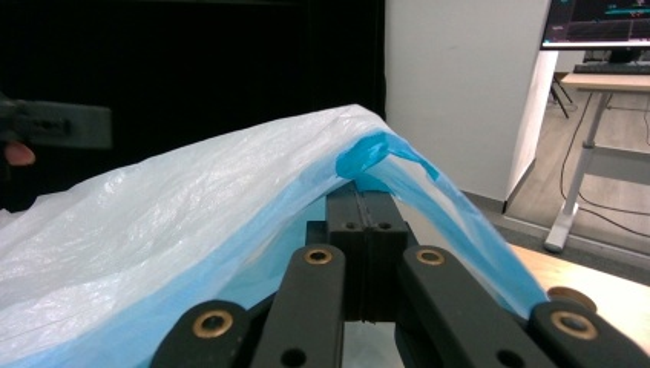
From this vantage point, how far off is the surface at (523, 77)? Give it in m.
Roughly 1.48 m

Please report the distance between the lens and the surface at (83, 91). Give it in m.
Roughly 0.97 m

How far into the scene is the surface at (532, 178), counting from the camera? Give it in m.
Roughly 2.07 m

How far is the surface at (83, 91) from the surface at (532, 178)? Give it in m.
Roughly 2.30 m

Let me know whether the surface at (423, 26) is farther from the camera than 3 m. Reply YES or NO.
NO

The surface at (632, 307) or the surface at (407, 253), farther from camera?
The surface at (632, 307)

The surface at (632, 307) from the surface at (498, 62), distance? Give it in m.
Roughly 1.39 m

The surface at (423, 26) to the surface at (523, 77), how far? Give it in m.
Roughly 0.52 m

